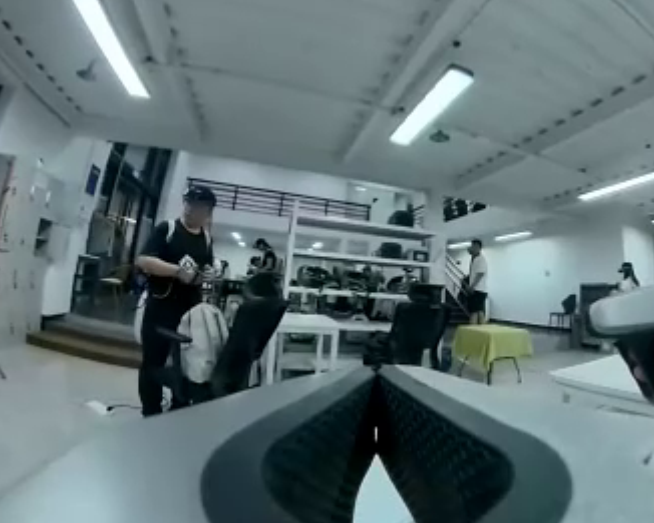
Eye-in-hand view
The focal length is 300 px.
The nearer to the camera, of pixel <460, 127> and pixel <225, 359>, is pixel <225, 359>.
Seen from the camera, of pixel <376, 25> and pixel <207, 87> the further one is pixel <207, 87>.
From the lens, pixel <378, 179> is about 14.8 ft away.
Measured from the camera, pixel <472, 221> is 18.3 ft away.
